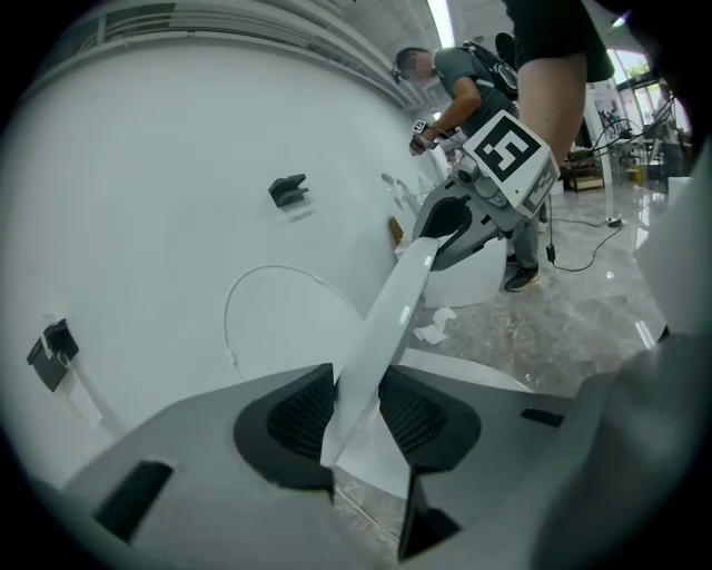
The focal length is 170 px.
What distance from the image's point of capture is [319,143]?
3.061 ft

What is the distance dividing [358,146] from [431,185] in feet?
4.93

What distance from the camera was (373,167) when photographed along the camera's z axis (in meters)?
1.38

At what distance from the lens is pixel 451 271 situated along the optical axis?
3.149ft

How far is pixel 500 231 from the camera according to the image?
0.15 meters

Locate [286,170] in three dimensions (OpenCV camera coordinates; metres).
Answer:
(-0.364, -0.596, 0.755)

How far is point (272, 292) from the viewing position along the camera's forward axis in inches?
15.58

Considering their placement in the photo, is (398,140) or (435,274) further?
(398,140)

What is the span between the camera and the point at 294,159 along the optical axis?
789 mm

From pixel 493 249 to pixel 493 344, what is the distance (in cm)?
53.5

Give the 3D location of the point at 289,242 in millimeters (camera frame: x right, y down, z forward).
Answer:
(-312, -197, 756)

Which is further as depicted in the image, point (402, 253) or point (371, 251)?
point (371, 251)

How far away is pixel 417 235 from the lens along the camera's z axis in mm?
225

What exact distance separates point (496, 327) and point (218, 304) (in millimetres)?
1349

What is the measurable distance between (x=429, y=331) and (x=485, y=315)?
36.8 centimetres

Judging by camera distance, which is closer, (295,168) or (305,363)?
(305,363)

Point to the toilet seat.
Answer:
[389, 307]

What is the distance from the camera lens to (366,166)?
1.29m
